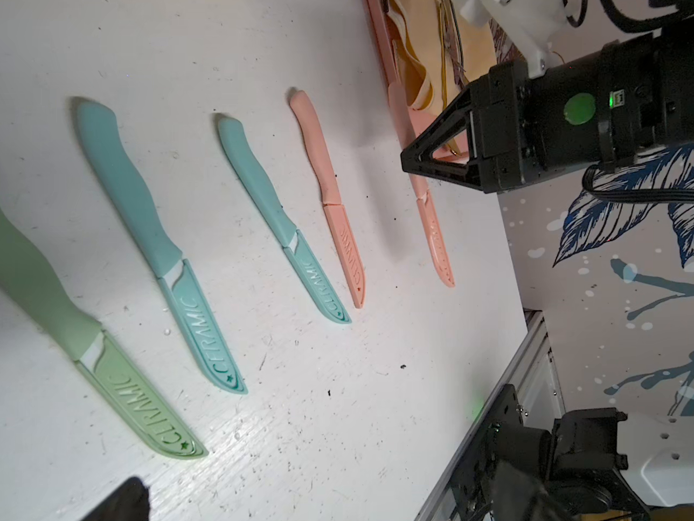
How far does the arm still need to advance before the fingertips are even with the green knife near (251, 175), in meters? 0.189
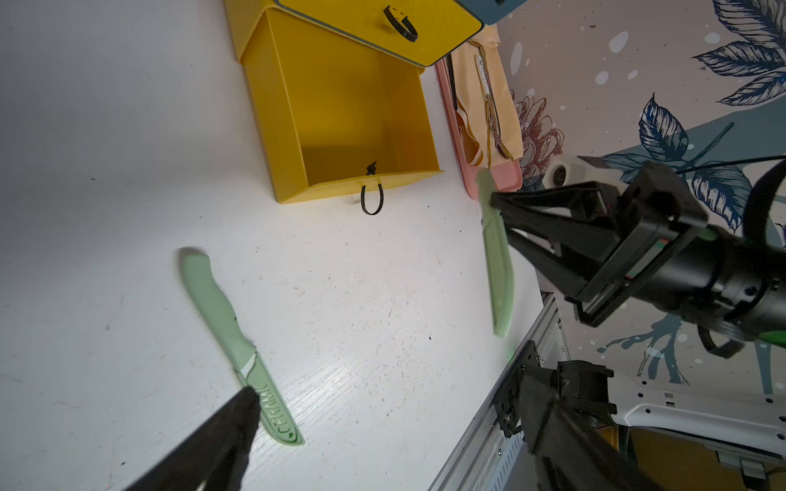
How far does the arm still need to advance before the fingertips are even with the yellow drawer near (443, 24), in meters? 0.244
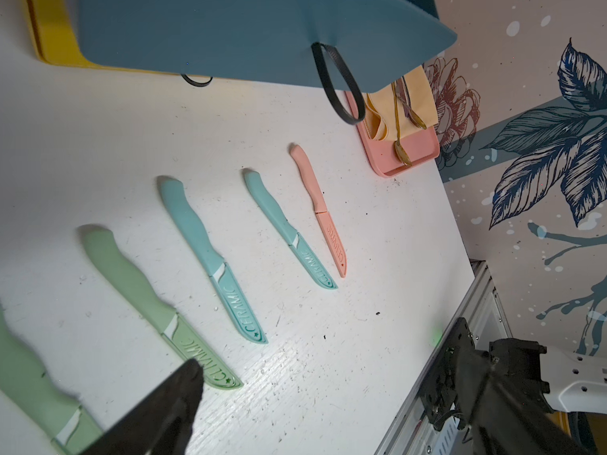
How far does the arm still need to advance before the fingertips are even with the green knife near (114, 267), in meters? 0.103
